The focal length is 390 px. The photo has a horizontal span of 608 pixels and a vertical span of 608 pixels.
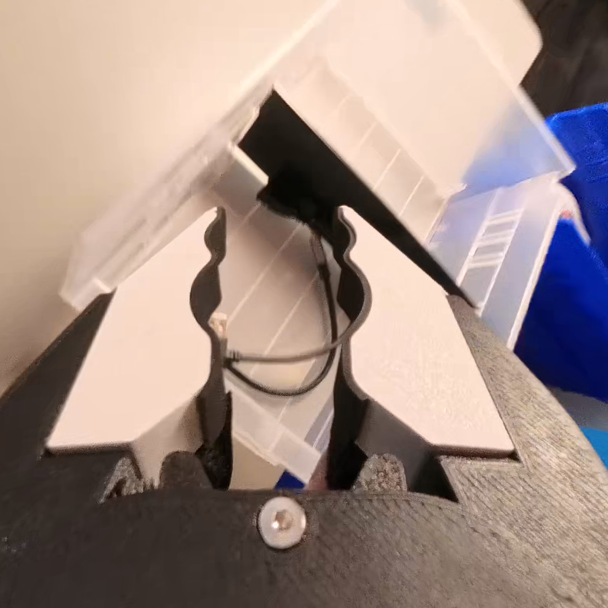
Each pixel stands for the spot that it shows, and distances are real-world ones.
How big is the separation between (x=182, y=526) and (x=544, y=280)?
1.528 ft

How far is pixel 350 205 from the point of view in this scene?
0.836 feet

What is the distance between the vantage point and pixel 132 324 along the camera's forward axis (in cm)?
8.5

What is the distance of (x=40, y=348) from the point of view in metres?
0.210

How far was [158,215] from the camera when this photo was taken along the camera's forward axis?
8.56 inches

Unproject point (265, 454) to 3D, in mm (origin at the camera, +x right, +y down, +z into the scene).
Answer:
(-24, 84, 242)

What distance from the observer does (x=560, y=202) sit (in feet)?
0.959

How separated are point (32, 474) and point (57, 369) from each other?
0.020 metres

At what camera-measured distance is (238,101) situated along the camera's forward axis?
0.168 metres

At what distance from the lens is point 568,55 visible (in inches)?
93.88

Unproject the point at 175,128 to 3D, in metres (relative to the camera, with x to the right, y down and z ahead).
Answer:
(-0.089, -0.122, 0.250)

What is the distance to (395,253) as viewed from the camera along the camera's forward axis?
0.369 ft

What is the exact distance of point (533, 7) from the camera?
85.03 inches

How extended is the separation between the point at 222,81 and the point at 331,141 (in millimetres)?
100

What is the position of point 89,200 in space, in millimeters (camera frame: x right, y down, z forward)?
(-130, -64, 223)
